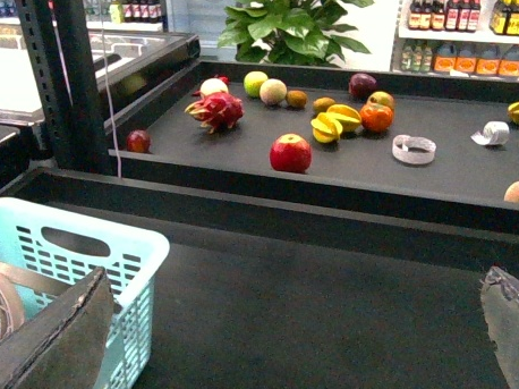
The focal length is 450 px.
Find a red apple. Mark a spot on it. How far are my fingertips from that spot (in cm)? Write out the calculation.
Where the fingertips would meet: at (285, 277), depth ≈ 10.0 cm
Red apple: at (290, 153), depth ≈ 97.9 cm
Ahead = object depth - fingertip depth = 97.9 - 10.0 = 87.9 cm
Right of the fingertips ≈ 8.0 cm
Down from the fingertips ≈ -7.2 cm
Straight-line distance = sqrt(ahead^2 + right^2 + down^2) = sqrt(87.9^2 + 8.0^2 + (-7.2)^2) = 88.6 cm
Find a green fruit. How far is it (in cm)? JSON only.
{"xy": [255, 79], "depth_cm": 139.9}
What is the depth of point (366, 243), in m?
0.758
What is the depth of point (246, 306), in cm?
66.4
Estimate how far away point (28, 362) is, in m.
0.071
